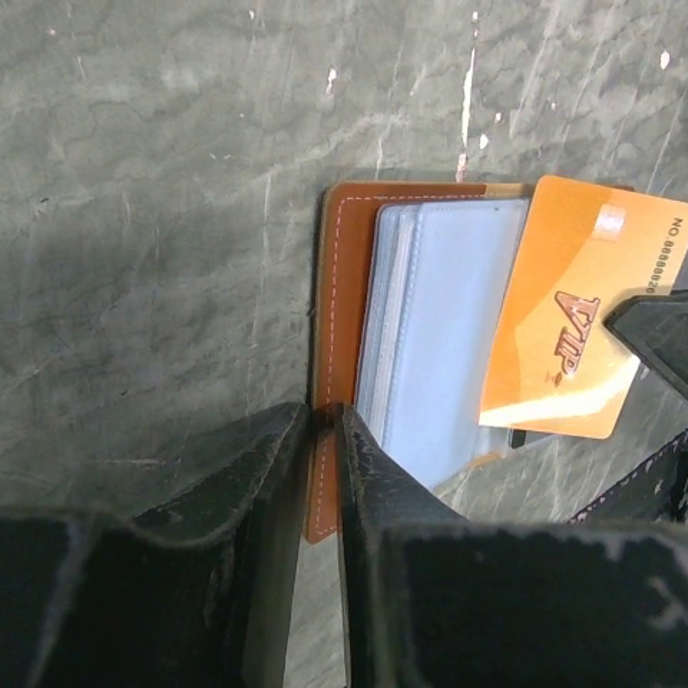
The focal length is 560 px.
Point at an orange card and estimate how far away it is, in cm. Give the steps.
Pixel: (598, 247)
Endpoints: (553, 432), (621, 189)
Size in pixels = sqrt((621 - 553)^2 + (432 - 189)^2) = 252 px
Physical size ≈ 8.5 cm
Depth = focal length * physical size / size in pixels = 560 * 8.5 / 252 = 18.9 cm
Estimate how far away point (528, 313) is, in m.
0.184
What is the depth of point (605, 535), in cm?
3.5
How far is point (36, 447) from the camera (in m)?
0.111
